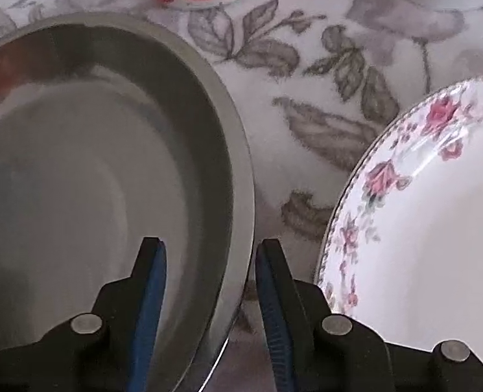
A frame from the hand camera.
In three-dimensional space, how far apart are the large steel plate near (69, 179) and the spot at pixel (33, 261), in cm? Roughly 4.4cm in a straight line.
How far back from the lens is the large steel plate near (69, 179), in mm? It's about 182mm away.
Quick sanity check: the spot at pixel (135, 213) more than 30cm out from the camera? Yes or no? No
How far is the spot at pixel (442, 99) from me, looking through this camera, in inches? Close to 5.4in.
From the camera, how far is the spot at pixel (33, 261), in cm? Estimated at 17.0cm.
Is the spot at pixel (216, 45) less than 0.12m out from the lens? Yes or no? No
